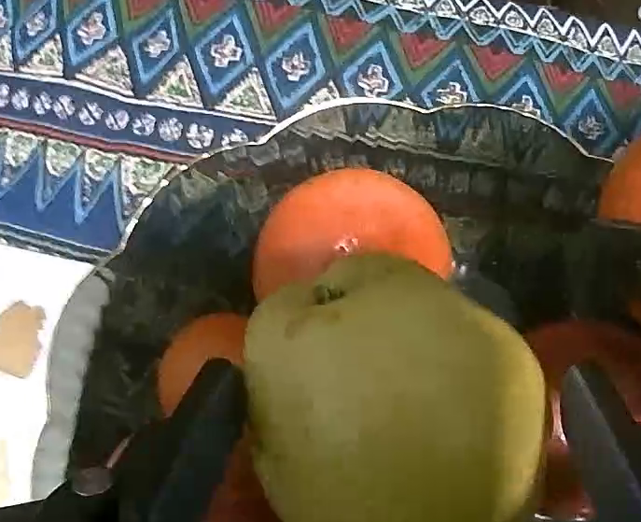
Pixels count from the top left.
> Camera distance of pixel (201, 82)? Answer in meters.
Around 0.250 meters
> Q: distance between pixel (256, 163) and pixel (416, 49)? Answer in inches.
Around 3.7 inches
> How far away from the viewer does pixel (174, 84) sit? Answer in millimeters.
Around 250 millimeters
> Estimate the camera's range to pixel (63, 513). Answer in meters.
Around 0.071 meters
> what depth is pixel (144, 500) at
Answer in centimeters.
Around 7.6 centimeters
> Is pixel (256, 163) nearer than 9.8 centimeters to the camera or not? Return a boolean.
False
